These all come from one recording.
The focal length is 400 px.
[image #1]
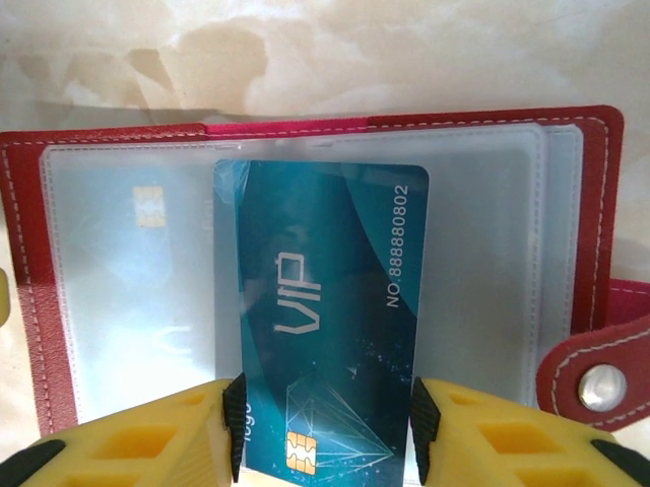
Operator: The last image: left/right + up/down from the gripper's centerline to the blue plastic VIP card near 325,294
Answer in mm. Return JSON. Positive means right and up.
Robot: {"right_mm": 0, "up_mm": 21}
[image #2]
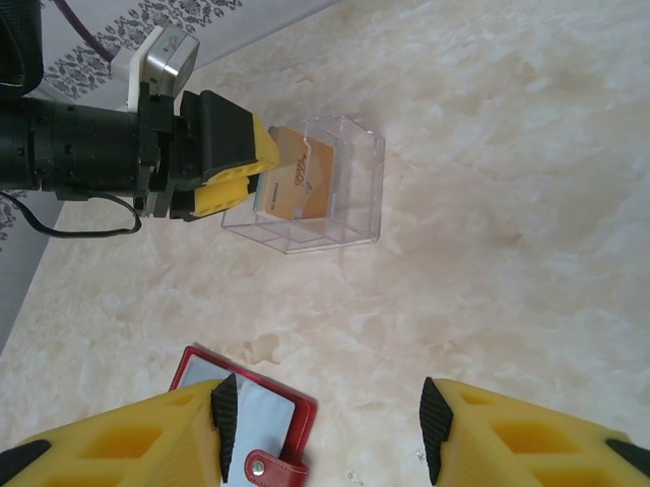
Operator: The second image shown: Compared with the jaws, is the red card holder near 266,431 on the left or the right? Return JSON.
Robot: {"result": "left"}
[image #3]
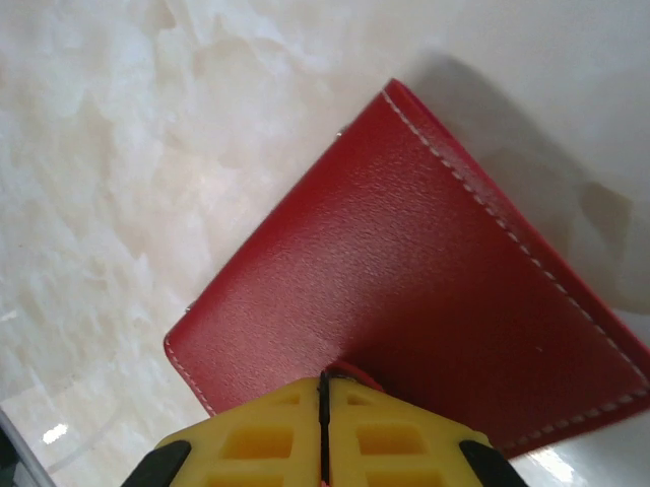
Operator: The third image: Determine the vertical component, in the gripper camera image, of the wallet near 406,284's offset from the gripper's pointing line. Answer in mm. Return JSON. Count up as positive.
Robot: {"up_mm": 29}
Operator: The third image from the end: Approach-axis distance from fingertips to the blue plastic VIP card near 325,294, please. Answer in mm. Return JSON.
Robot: {"result_mm": 12}
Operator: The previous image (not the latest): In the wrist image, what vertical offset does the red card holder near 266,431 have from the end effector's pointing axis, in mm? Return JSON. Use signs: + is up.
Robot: {"up_mm": -186}
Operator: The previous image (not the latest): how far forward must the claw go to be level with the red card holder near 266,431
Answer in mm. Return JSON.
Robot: {"result_mm": 144}
